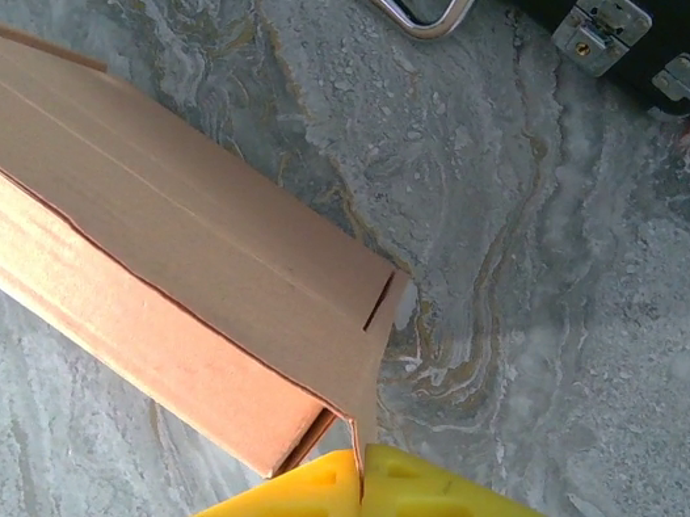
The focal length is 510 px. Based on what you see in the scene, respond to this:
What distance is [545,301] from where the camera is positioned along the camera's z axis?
21.7 cm

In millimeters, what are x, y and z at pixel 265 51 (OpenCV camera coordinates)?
(-35, -91, 231)

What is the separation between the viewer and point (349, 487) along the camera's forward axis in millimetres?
74

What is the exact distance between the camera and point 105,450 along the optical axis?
21.1cm

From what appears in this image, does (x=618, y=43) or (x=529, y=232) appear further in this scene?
(x=529, y=232)

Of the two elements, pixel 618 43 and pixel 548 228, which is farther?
pixel 548 228

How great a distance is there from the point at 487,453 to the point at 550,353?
0.164 ft

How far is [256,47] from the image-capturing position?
231 millimetres

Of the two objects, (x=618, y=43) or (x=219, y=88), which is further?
(x=219, y=88)

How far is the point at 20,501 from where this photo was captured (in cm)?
20.8

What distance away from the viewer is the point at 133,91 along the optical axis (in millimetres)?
221

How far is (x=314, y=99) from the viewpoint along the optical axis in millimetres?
228

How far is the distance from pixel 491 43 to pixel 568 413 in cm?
16.5

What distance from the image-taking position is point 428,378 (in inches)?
8.40

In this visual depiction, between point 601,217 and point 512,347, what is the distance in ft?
0.227

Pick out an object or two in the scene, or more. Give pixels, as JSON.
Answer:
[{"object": "paper box", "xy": [171, 268]}]

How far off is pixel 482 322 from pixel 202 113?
0.151 m

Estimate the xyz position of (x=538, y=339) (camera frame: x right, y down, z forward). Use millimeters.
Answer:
(83, 34, 215)
